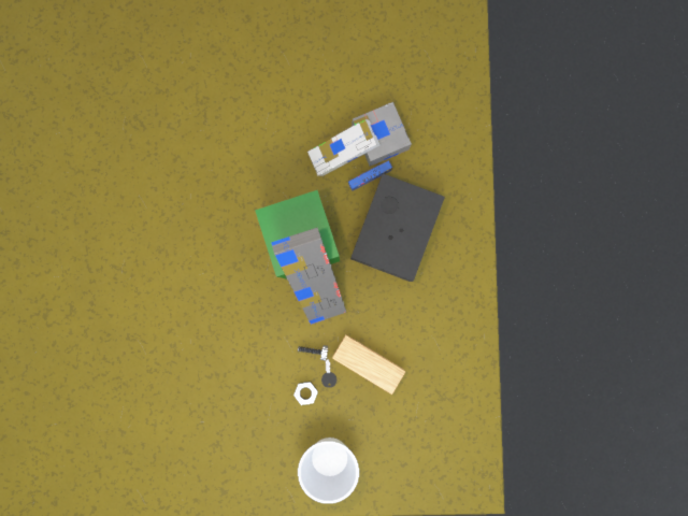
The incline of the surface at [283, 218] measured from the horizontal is 0°.
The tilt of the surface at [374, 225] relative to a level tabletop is 0°.
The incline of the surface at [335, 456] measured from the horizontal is 0°.
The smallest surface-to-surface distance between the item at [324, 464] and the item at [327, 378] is 0.078m.
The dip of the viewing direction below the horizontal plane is 87°.
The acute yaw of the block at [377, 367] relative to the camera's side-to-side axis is 31°.
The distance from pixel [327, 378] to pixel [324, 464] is 0.135m.
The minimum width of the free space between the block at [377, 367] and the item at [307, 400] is 0.053m.
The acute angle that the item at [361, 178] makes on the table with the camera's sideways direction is 28°.
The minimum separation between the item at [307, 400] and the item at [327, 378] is 0.012m.
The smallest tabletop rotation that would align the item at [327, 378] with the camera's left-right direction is 65°.
